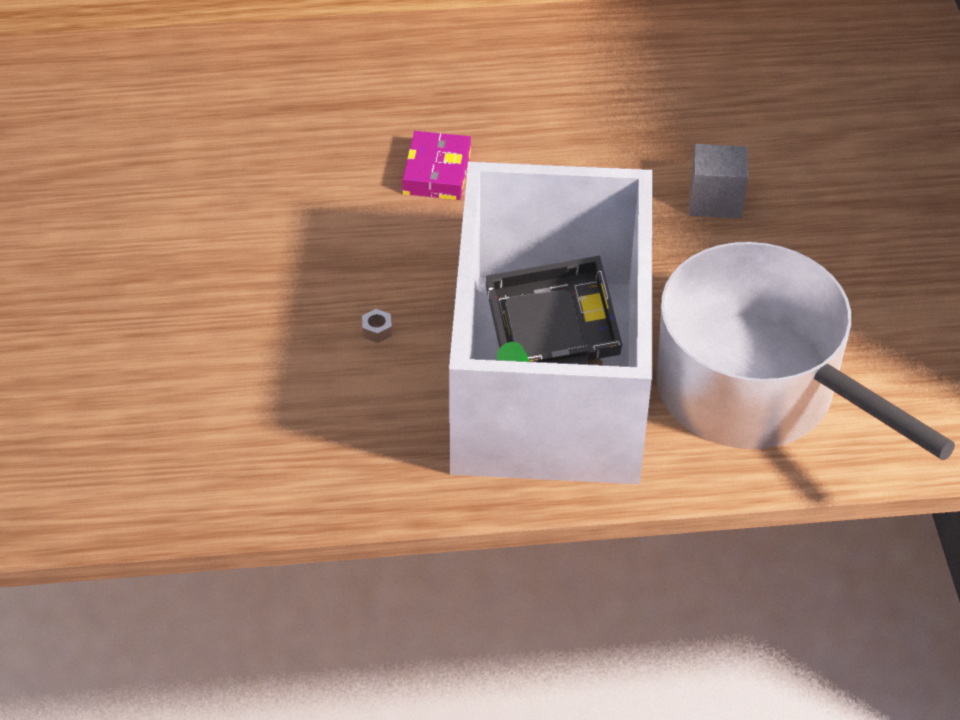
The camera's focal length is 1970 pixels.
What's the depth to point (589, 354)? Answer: 2.10 m
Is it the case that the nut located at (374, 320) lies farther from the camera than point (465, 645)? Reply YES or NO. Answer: NO
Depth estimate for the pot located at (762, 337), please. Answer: 2.21 m
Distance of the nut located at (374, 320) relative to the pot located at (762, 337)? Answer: 0.44 m
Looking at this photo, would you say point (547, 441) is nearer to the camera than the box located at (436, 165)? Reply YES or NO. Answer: YES
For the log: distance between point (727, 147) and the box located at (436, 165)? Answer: 0.35 m
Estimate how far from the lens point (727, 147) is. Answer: 2.32 m
